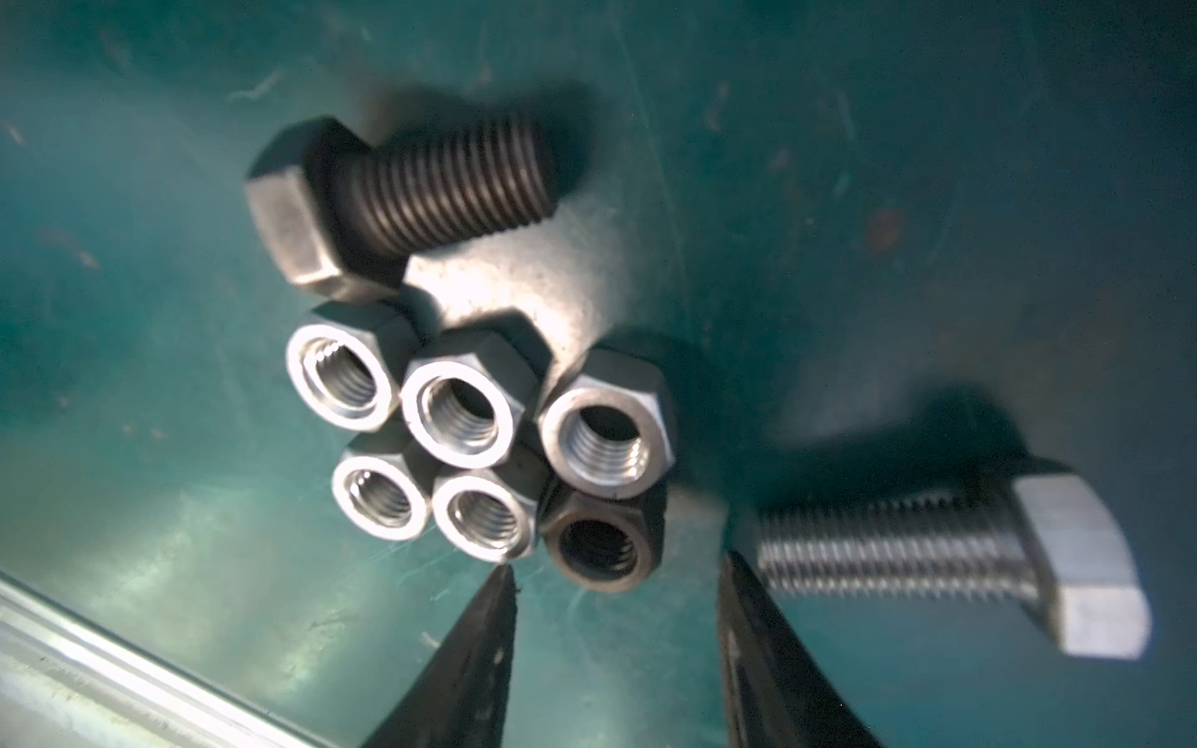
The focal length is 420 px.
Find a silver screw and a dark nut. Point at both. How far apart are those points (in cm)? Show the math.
Silver screw: at (1016, 533), depth ≈ 6.4 cm
Dark nut: at (605, 538), depth ≈ 8.9 cm
Offset across the image ≈ 6.3 cm
Depth offset = 8.9 - 6.4 = 2.5 cm
Total distance = √(offset across the image² + depth offset²) = √(6.3² + 2.5²) = 6.8 cm
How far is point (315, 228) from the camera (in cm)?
6.1
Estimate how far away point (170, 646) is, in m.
0.18
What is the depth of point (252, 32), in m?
0.07
